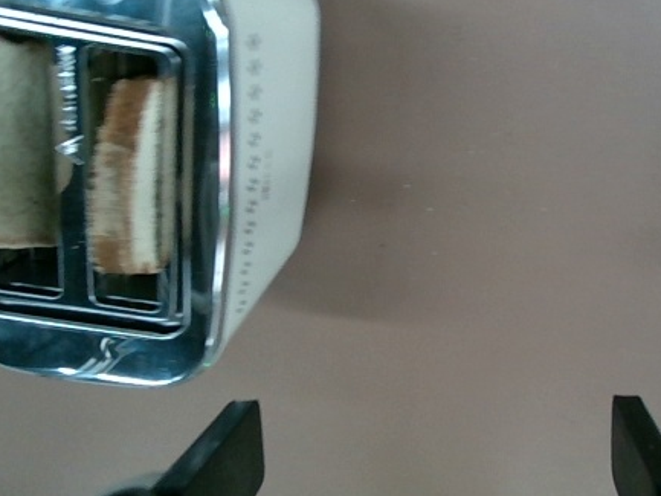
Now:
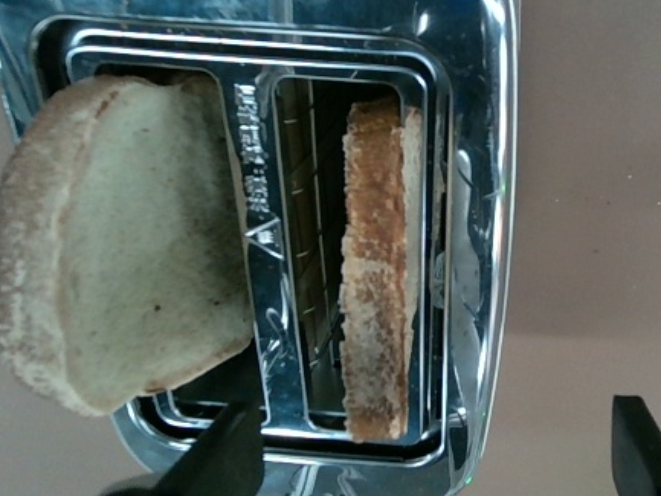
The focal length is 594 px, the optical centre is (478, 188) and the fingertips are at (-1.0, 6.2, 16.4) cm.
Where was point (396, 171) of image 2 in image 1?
[141, 99]
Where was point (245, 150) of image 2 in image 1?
[60, 89]
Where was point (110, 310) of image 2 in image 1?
out of view
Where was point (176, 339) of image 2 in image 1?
out of view
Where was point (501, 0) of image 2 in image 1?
[227, 16]
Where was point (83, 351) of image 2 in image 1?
out of view
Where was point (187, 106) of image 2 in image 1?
[32, 61]
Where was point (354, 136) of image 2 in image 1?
[125, 80]
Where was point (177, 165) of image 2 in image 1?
[17, 96]
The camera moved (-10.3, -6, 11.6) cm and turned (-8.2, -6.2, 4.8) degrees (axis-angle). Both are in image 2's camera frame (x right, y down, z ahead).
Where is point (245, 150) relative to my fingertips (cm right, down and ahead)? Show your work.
Match in image 1: (60, 89)
Lens distortion: small
Without the rotation = (60, 89) rotated by (8.2, 6.2, -4.8) degrees = (129, 41)
Parallax in x = 129 - 245 = -116 px
Pixels from centre = 129 - 478 = -349 px
Depth = (focal length · move right - pixels from centre · move ahead) / parallax = (594 · (-10.3) - (-349) · 11.6) / (-116) = (-6118.2 - (-4048.4)) / (-116) = -2069.8 / (-116) = 17.8 cm
Right of the camera = (x - centre x) · depth / focal length = (245 - 478) · 17.8 / 594 = -7.0 cm
Down from the camera = (y - centre y) · depth / focal length = (150 - 188) · 17.8 / 594 = -1.1 cm
From the fingertips = (right, down, depth) - fingertips = (-7.0, -1.1, 17.8) - (-1.0, 6.2, 16.4) = (-6.0, -7.3, 1.4) cm
Is that point where the fingertips would close? no
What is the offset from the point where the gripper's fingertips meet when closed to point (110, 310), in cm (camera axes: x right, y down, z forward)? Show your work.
Match in image 1: out of view, so can't triangulate
Depth by eye ≈ 16.2 cm
Right of the camera = (x - centre x) · depth / focal length = (110 - 478) · 16.2 / 594 = -10.0 cm
Down from the camera = (y - centre y) · depth / focal length = (310 - 188) · 16.2 / 594 = 3.3 cm
From the fingertips = (right, down, depth) - fingertips = (-10.0, 3.3, 16.2) - (-1.0, 6.2, 16.4) = (-9.0, -2.9, -0.2) cm
Is that point where the fingertips would close? no
